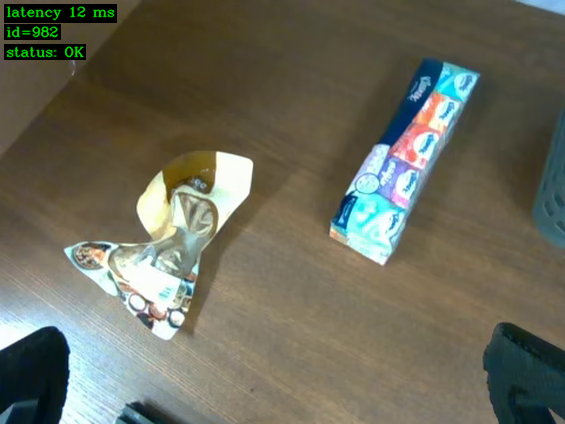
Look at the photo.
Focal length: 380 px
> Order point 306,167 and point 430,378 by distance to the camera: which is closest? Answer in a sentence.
Between point 430,378 and point 306,167, the nearer to the camera turns out to be point 430,378.
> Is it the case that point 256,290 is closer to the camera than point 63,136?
Yes.
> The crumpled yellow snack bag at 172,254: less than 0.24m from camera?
No.
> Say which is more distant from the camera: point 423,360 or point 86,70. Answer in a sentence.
In terms of distance to the camera, between point 423,360 and point 86,70 the larger belongs to point 86,70.
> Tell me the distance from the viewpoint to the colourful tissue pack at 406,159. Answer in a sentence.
The colourful tissue pack at 406,159 is at a depth of 0.424m.
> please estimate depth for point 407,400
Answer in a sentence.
Point 407,400 is at a depth of 0.385m.
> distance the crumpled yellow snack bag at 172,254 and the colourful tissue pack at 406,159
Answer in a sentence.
The 3D distance between the crumpled yellow snack bag at 172,254 and the colourful tissue pack at 406,159 comes to 0.280m.
